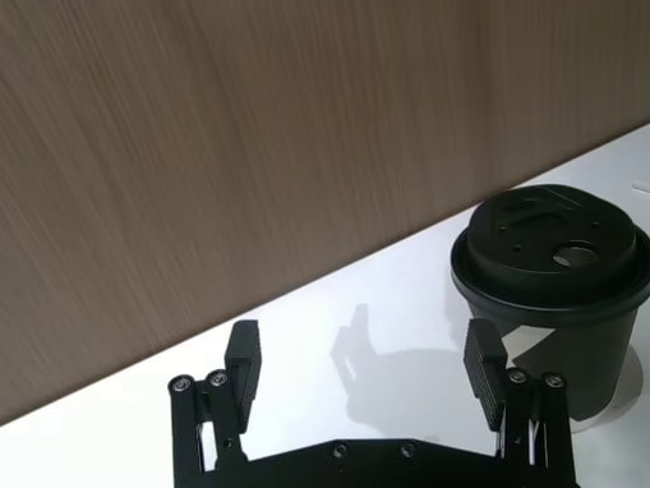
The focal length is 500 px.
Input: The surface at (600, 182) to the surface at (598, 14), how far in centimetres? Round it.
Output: approx. 15 cm
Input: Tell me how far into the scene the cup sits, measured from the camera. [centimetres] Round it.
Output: approx. 20 cm
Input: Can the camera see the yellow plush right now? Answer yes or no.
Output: no
